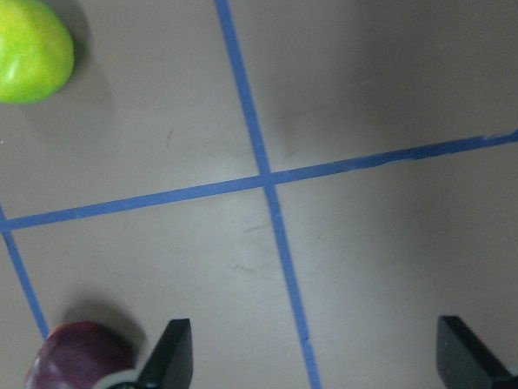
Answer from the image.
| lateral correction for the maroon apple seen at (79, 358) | left 17.6 centimetres |
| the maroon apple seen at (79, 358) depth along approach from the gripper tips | 15.2 centimetres |
